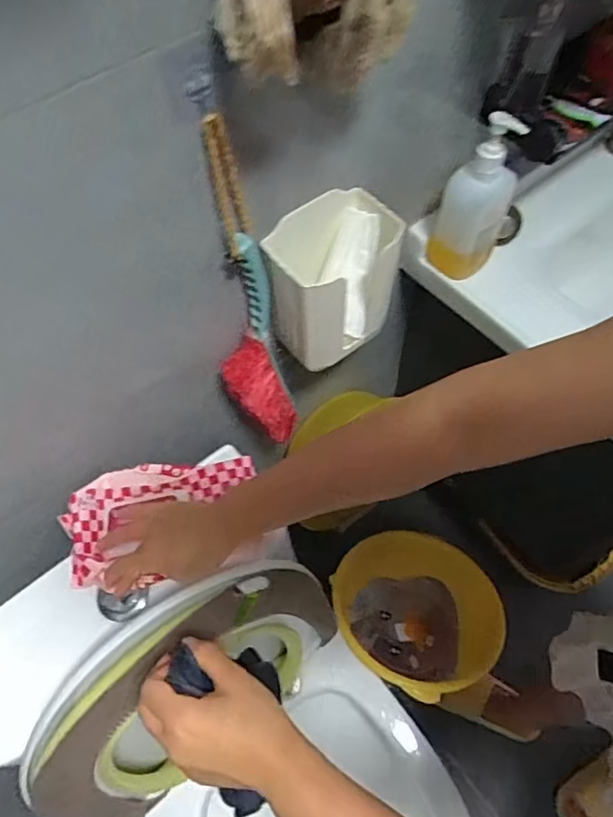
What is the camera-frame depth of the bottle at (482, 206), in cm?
69.5
